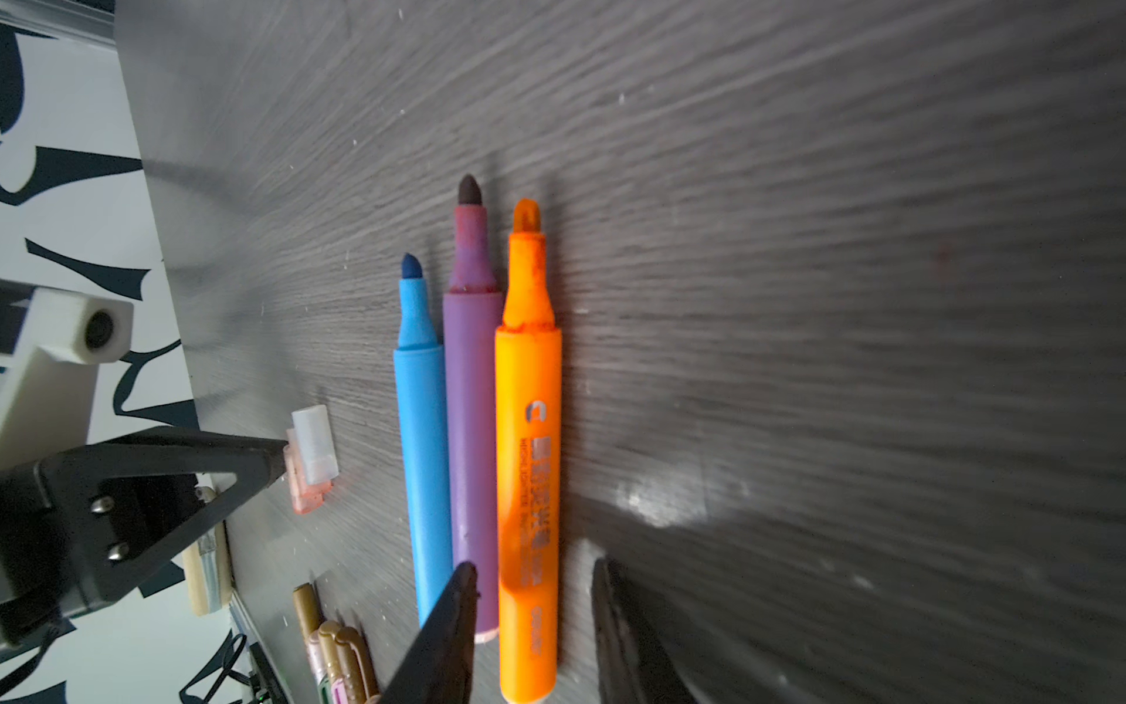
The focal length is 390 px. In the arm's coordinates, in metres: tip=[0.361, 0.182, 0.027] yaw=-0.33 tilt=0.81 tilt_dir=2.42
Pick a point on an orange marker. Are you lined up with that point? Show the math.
Orange marker: at (529, 488)
Spot straight below the gripper: (540, 576)
Offset right in the picture ≈ -0.001 m
Offset up in the picture ≈ 0.022 m
Picture right, in the arm's axes = (cos(yaw), sin(yaw)) = (cos(-0.33), sin(-0.33)) = (0.946, -0.324)
Picture up, in the arm's axes = (-sin(yaw), cos(yaw)) = (0.324, 0.946)
Move = offset right × picture right + offset up × picture up = -0.001 × (0.946, -0.324) + 0.022 × (0.324, 0.946) = (0.006, 0.021) m
Target = tip + move = (0.361, 0.182) + (0.006, 0.021) = (0.367, 0.203) m
Distance to move = √(0.006² + 0.021²) = 0.022 m
Lined up (within 0.02 m)? 0.022 ≥ 0.02, so no
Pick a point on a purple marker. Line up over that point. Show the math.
Purple marker: at (473, 426)
Spot straight below the gripper: (540, 576)
Offset right in the picture ≈ -0.020 m
Offset up in the picture ≈ 0.031 m
Picture right, in the arm's axes = (cos(yaw), sin(yaw)) = (cos(-0.33), sin(-0.33)) = (0.946, -0.324)
Picture up, in the arm's axes = (-sin(yaw), cos(yaw)) = (0.324, 0.946)
Move = offset right × picture right + offset up × picture up = -0.020 × (0.946, -0.324) + 0.031 × (0.324, 0.946) = (-0.009, 0.036) m
Target = tip + move = (0.361, 0.182) + (-0.009, 0.036) = (0.352, 0.218) m
Distance to move = √((-0.009)² + 0.036²) = 0.037 m
Lined up before moving (within 0.02 m)? 0.037 ≥ 0.02, so no
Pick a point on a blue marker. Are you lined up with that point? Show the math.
Blue marker: at (420, 456)
Spot straight below the gripper: (540, 576)
Offset right in the picture ≈ -0.047 m
Offset up in the picture ≈ 0.016 m
Picture right, in the arm's axes = (cos(yaw), sin(yaw)) = (cos(-0.33), sin(-0.33)) = (0.946, -0.324)
Picture up, in the arm's axes = (-sin(yaw), cos(yaw)) = (0.324, 0.946)
Move = offset right × picture right + offset up × picture up = -0.047 × (0.946, -0.324) + 0.016 × (0.324, 0.946) = (-0.039, 0.030) m
Target = tip + move = (0.361, 0.182) + (-0.039, 0.030) = (0.322, 0.212) m
Distance to move = √((-0.039)² + 0.030²) = 0.049 m
Lined up (within 0.02 m)? 0.049 ≥ 0.02, so no
